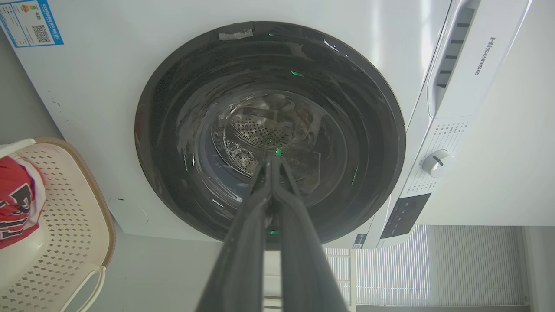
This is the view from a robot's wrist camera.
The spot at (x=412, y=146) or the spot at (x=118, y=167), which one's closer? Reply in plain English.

Looking at the spot at (x=118, y=167) and the spot at (x=412, y=146), the camera sits closer to the spot at (x=412, y=146).

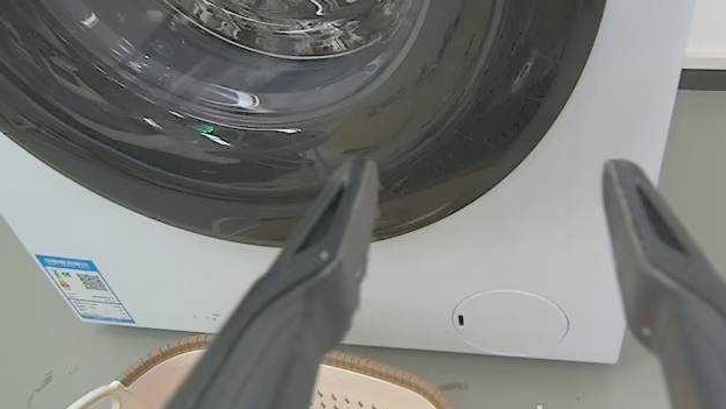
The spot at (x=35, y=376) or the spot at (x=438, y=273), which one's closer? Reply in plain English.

Looking at the spot at (x=438, y=273) and the spot at (x=35, y=376), the camera sits closer to the spot at (x=438, y=273).

